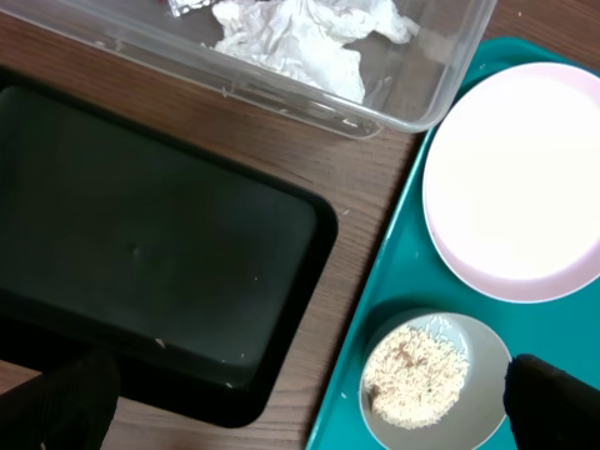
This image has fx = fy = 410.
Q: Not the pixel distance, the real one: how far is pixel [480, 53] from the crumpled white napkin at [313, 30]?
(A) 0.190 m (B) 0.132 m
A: B
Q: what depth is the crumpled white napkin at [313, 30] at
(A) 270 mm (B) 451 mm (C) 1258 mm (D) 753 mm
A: A
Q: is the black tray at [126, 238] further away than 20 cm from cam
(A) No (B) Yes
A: B
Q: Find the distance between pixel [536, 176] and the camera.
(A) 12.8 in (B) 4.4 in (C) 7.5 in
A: A
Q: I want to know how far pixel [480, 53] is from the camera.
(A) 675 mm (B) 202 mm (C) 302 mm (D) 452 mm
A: C
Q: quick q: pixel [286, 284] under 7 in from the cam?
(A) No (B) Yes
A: A
